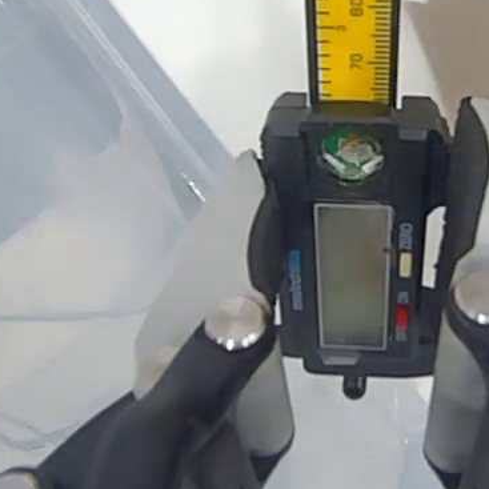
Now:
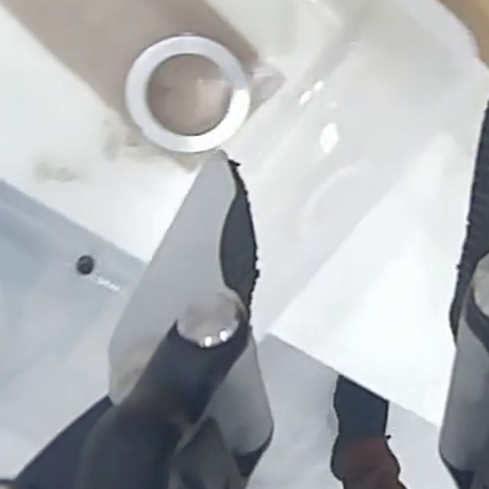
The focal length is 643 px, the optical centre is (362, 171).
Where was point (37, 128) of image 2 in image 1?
hidden
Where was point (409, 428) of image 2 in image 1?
hidden
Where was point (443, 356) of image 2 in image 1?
out of view
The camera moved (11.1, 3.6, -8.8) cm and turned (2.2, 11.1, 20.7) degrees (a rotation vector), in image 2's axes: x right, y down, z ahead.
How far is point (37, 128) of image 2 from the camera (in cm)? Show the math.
In image 1: hidden, so can't triangulate
Depth ≈ 26.8 cm
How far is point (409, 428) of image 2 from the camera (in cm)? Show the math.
In image 1: hidden, so can't triangulate
Depth ≈ 130.8 cm
